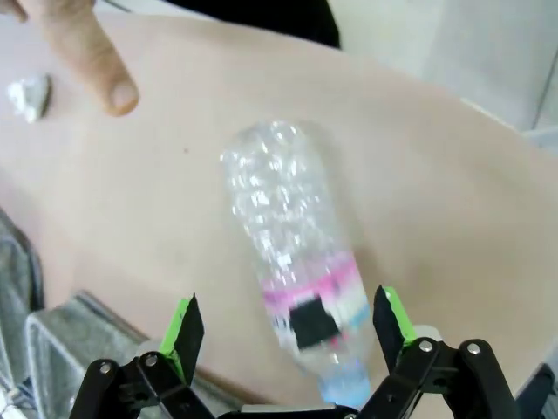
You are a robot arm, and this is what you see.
- Quick one: depth of point (500, 286) (millimetres)?
= 165
- What's the distance to point (198, 223) from the camera position (millimetres)?
= 227
- Is point (483, 214) farther from the camera than point (117, 280)? Reply YES or NO.
= NO
- Order point (136, 264) and point (486, 312) by distance to the camera: which is closest?
= point (486, 312)
- the depth at point (155, 250) (millimetres)?
= 245
- How far from point (198, 223) is point (500, 286) (millimetres)?
= 212
- I need the actual distance from point (486, 312) to point (117, 280), not the on-screen one. In millimetres, please.
= 300
